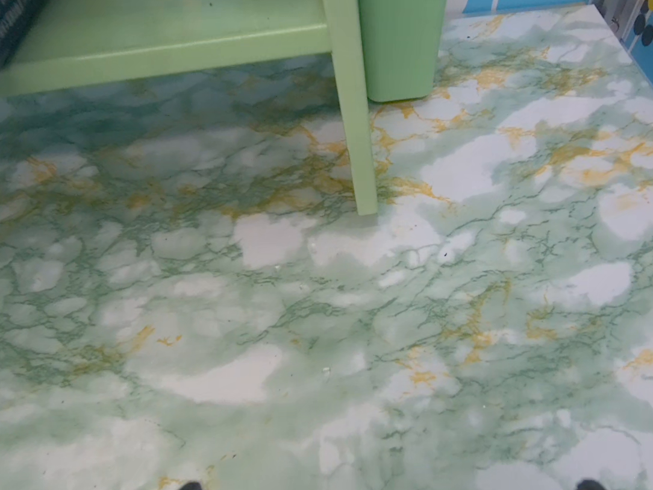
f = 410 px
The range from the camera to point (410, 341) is 0.219 meters.
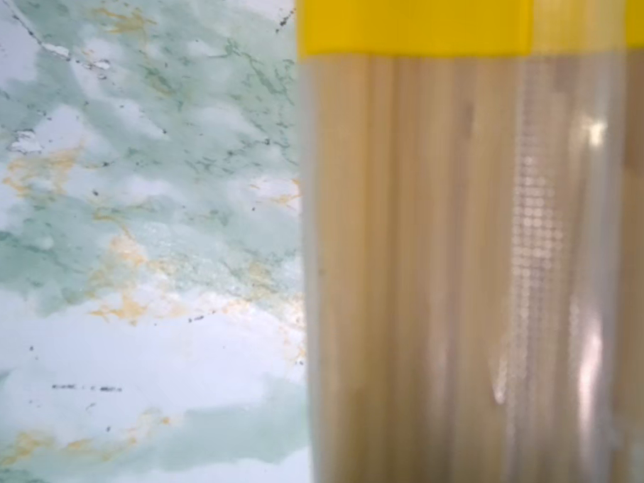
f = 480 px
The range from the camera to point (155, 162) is 0.210 meters.
